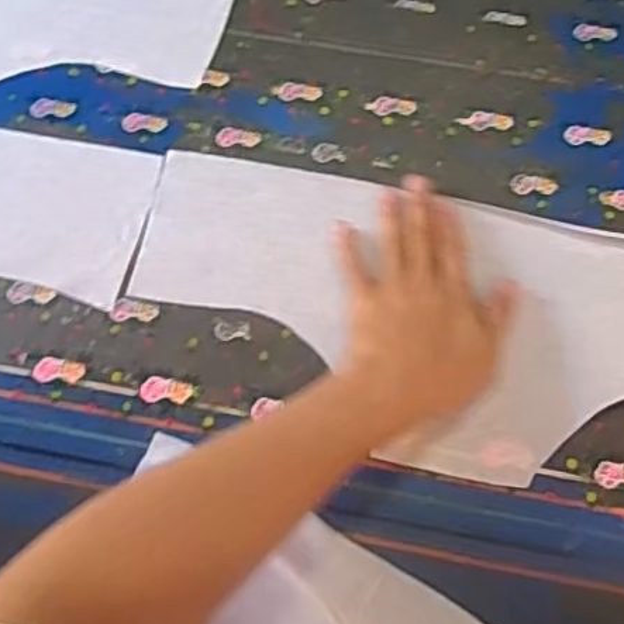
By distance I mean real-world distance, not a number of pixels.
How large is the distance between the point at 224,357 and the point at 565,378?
0.230 m

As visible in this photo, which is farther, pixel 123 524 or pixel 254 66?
pixel 254 66

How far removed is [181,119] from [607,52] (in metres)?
0.348

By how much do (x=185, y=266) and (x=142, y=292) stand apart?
34 millimetres

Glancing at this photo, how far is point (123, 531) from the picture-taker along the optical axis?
397 mm

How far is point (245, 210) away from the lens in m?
0.573

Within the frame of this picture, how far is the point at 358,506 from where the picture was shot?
51.2 cm

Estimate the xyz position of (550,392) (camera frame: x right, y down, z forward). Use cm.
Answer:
(15.9, 5.2, 52.8)

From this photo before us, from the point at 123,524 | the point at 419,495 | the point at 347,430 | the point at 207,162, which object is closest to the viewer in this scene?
the point at 123,524

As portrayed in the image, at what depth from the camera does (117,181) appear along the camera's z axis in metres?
0.594

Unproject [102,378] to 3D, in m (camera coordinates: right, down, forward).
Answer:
(-0.140, 0.043, 0.549)

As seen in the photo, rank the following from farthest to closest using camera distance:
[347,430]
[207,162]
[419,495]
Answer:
[207,162], [419,495], [347,430]

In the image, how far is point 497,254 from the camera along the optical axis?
1.817 feet

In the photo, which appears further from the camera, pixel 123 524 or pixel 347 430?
pixel 347 430

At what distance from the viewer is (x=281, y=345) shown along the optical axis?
0.547 meters

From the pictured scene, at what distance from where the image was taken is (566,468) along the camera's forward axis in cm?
51.5

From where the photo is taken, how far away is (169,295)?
56.2cm

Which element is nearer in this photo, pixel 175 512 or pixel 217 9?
pixel 175 512

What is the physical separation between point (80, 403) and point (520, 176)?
0.352m

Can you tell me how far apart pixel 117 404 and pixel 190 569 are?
0.531ft

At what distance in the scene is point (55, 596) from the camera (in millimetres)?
374

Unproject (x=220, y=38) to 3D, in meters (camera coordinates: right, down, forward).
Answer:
(-0.075, -0.226, 0.639)

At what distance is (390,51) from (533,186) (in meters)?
0.164
